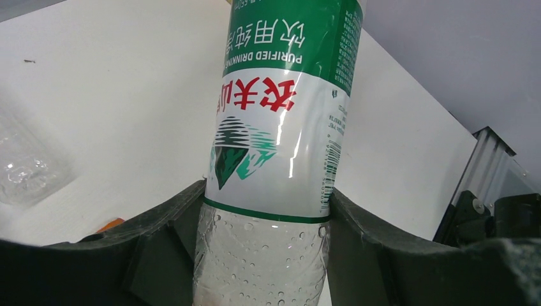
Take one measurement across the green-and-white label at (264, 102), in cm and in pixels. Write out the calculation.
True size ≈ 5.4 cm
Opposite edges: (220, 96), (346, 114)
Apparent size = sqrt((346 - 220)^2 + (114 - 96)^2) = 127 px
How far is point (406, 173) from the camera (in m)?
0.524
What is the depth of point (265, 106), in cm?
10.5
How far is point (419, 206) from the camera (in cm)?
50.6
